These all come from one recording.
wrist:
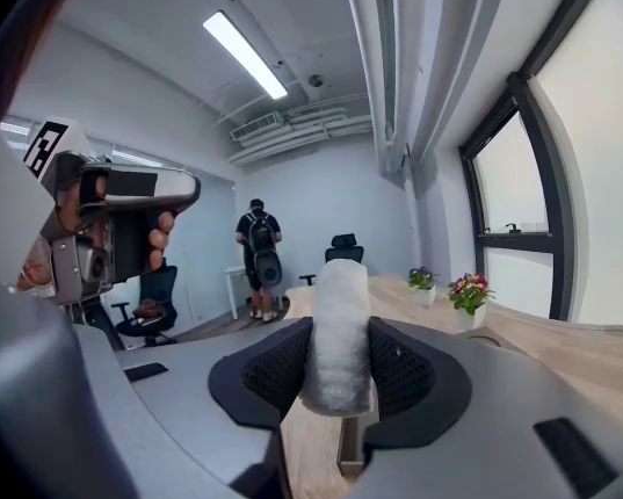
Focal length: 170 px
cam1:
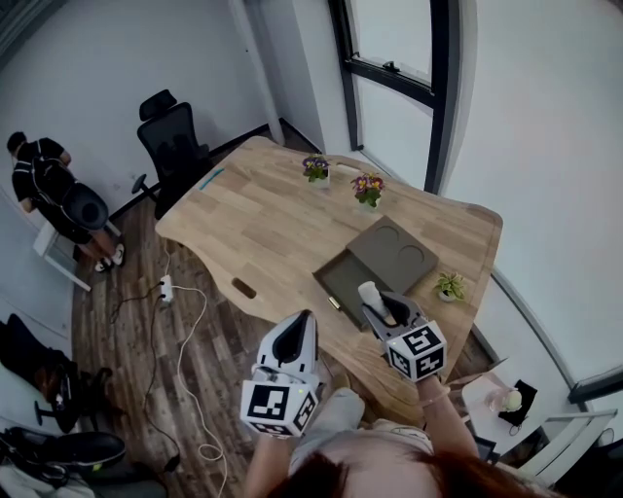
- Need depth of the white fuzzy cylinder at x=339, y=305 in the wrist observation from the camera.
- Around 0.10 m.
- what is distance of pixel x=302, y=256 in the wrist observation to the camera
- Around 3.05 m.
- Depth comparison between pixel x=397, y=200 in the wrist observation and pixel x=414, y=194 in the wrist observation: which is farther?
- Pixel x=397, y=200 in the wrist observation.
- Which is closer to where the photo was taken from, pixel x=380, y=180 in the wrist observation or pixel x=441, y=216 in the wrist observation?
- Pixel x=441, y=216 in the wrist observation.
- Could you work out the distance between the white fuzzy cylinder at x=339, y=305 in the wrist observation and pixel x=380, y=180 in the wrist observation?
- Around 2.80 m.
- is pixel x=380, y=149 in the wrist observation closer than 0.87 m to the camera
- No.
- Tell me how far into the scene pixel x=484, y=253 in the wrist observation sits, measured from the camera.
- Around 1.07 m.
